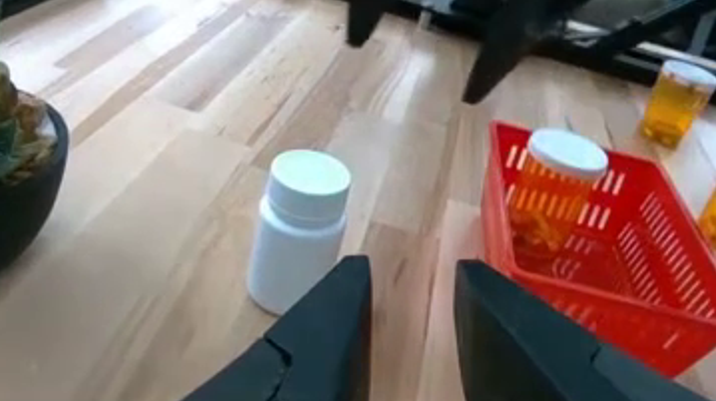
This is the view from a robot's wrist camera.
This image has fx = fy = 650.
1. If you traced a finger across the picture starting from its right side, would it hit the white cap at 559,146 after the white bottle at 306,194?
No.
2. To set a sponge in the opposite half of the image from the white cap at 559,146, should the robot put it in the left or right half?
Left.
